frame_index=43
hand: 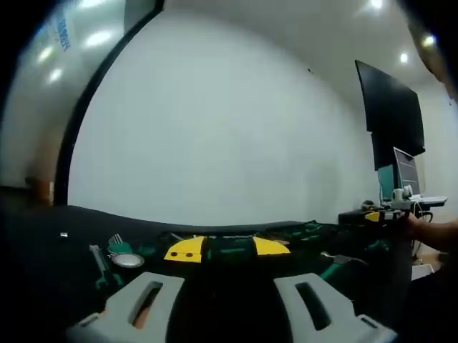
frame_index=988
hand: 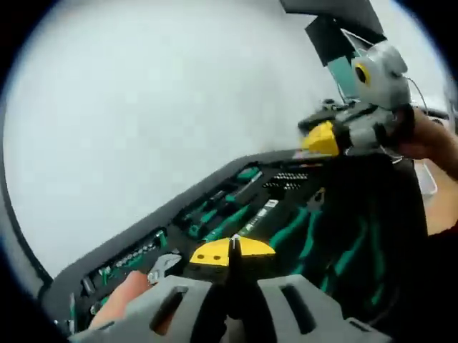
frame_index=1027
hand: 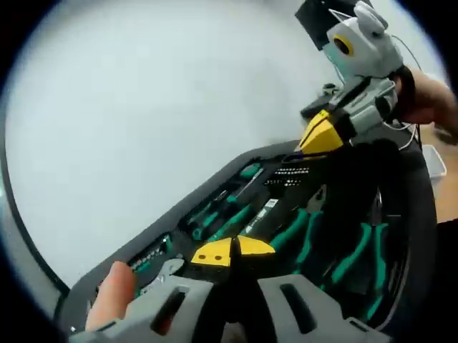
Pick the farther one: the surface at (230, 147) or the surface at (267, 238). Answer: The surface at (230, 147).
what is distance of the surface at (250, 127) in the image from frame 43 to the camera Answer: 78.0 cm.
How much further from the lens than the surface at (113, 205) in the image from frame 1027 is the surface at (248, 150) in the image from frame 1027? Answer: 34.4 cm.
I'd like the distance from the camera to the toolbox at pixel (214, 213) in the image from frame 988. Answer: 26.4 cm.
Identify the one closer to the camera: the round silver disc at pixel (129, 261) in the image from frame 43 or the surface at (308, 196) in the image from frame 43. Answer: The round silver disc at pixel (129, 261) in the image from frame 43.
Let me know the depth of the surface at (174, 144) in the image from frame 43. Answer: 60.4 cm.
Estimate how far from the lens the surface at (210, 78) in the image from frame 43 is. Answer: 71.4 cm.
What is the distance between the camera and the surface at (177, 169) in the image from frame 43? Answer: 60.0 cm.
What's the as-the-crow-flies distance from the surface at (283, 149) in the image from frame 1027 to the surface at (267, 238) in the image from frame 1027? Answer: 33.5 cm.
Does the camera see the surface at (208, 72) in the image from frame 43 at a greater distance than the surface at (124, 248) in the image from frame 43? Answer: Yes.
